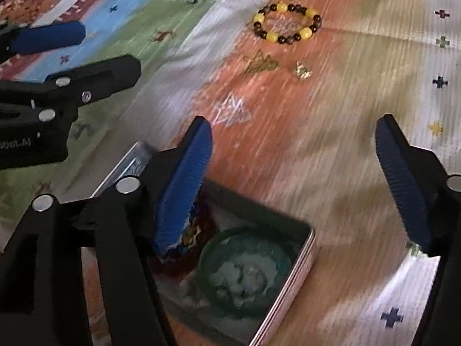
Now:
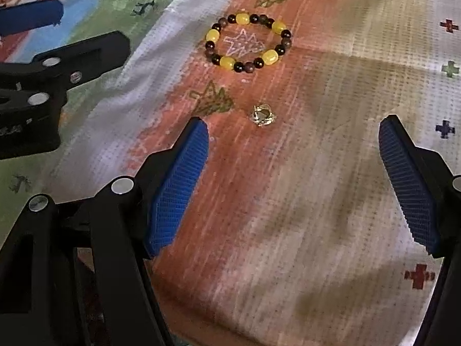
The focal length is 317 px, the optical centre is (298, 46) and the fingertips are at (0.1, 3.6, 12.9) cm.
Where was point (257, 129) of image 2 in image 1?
[298, 80]
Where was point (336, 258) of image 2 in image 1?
[363, 167]
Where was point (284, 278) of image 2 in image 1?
[323, 185]
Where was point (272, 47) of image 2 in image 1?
[307, 26]
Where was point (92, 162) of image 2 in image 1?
[160, 107]
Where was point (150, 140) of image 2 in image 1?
[211, 89]
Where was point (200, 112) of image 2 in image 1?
[252, 71]
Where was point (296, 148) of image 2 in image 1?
[328, 92]
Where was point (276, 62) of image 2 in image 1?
[310, 36]
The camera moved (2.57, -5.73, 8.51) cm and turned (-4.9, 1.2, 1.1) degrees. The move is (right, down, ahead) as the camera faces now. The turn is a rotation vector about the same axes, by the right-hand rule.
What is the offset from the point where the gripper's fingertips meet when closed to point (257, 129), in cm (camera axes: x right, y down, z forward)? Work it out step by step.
In image 1: (298, 80)
Lens distortion: small
With the camera's turn undone = (298, 80) rotated by (4.9, -1.2, -1.1) degrees = (292, 53)
Shift in y = 53 - 129 = -76 px
Pixels from centre = 53 - 46 = 7 px
Depth = (focal length * move down - pixels from centre * move ahead) / shift = (317 * (-5.73) - 7 * 8.51) / (-76) = (-1816.41 - 59.57) / (-76) = -1875.98 / (-76) = 24.7 cm
Right of the camera: about -3.3 cm
Down from the camera: about 6.6 cm
Offset = (right, down, depth) - fingertips = (-3.3, 6.6, 24.7) - (0.1, 3.6, 12.9) = (-3.4, 3.0, 11.8) cm
Would the fingertips close on that exact spot? no
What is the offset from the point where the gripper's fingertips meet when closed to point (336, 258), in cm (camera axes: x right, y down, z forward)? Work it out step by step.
In image 1: (363, 167)
Lens distortion: too large to triangulate
Depth: about 17.0 cm
Right of the camera: about 2.5 cm
Down from the camera: about 13.6 cm
Offset = (right, down, depth) - fingertips = (2.5, 13.6, 17.0) - (0.1, 3.6, 12.9) = (2.4, 10.0, 4.1) cm
Would the fingertips close on that exact spot? no
